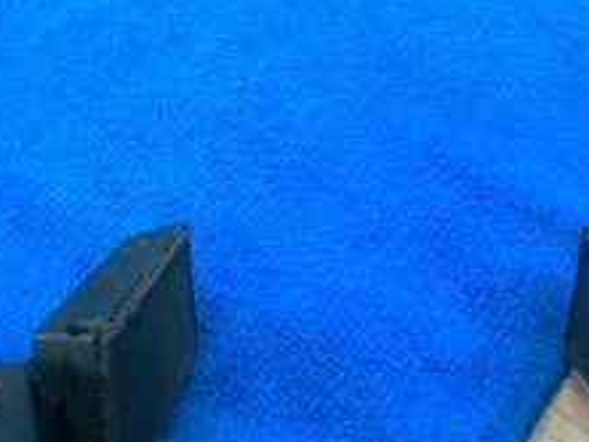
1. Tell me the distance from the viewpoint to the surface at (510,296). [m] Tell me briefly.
It's roughly 0.094 m from the lens.
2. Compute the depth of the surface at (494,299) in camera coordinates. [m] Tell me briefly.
It's about 0.094 m away.
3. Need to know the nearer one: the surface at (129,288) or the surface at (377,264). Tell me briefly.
I'd say the surface at (129,288).
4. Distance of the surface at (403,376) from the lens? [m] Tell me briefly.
I'd say 0.090 m.
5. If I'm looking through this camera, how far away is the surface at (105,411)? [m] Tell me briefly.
Estimated at 0.066 m.
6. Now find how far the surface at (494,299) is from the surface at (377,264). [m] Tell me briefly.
Looks like 0.020 m.
